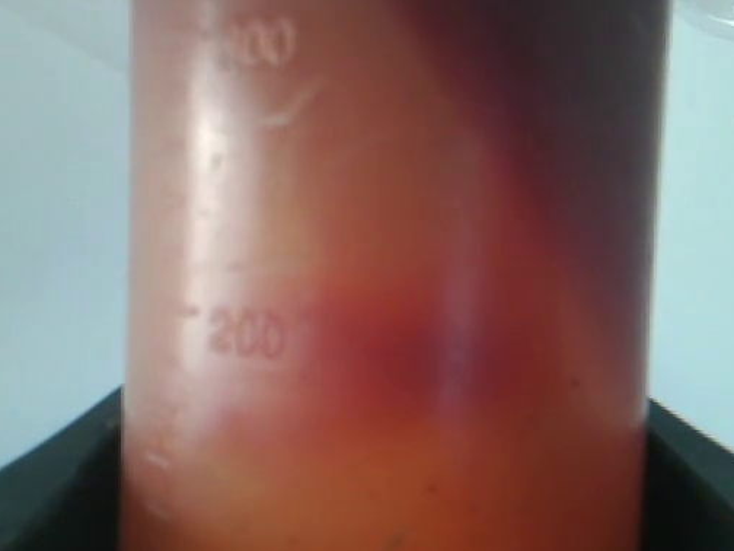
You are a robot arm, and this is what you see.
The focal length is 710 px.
From the look of it, point (372,180) is 7.1 centimeters from the camera.
The camera is separated from point (379,427) by 7.3 centimeters.
In this image, the depth of point (478,387) is roughly 7.4 centimeters.
In camera coordinates, point (340,226) has a depth of 7.1 centimeters.
From the viewpoint of this photo, point (468,513) is 7.5 centimeters away.
Point (143,293) appears at a camera distance of 8.4 centimeters.
Along the camera's viewing axis, point (233,153) is 7.3 centimeters out.
From point (233,153) to point (379,427) it is 3.2 centimeters.
